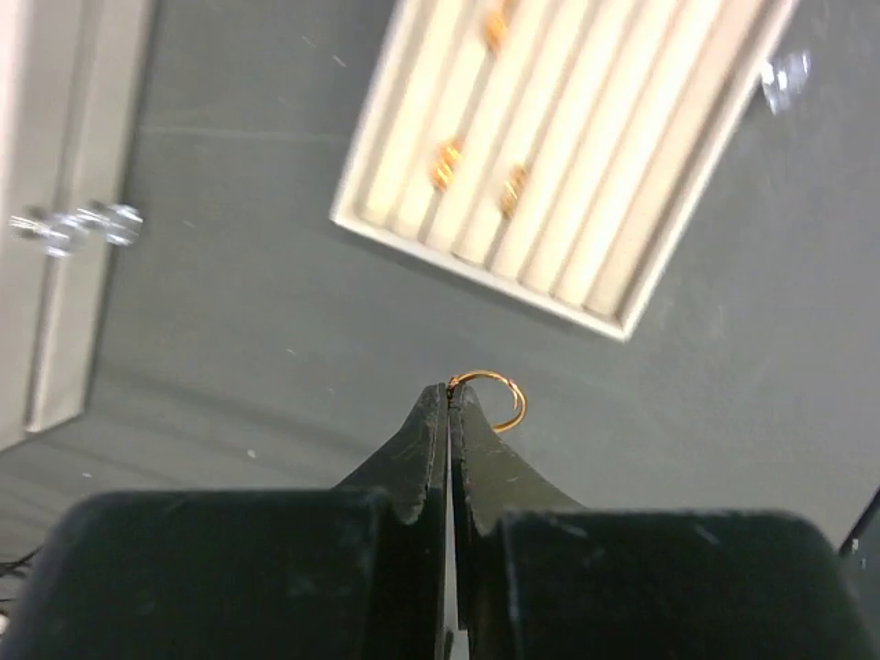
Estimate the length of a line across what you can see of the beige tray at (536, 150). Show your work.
Real size ≈ 13.5 cm
Opposite edges: (386, 38), (710, 172)
Apparent size = √((710 − 386)² + (172 − 38)²) = 351 px
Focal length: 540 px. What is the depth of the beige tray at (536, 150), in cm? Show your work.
Distance = focal length × real size / apparent size = 540 × 13.5 / 351 = 20.8 cm
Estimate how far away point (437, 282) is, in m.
0.25
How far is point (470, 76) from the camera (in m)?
0.22
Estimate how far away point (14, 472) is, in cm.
31.5
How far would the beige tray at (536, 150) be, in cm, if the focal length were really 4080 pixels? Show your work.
Distance = focal length × real size / apparent size = 4080 × 13.5 / 351 = 156.9 cm
